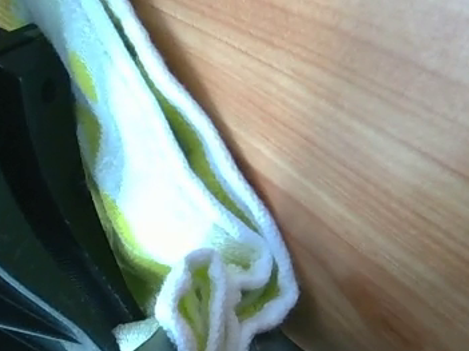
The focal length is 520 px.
[request] Robot, how far forward along the tool axis is the towel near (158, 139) from your fingertips?
[reply] 1.7 cm
[request] sideways offset the towel vs gripper
[reply] 1.5 cm left
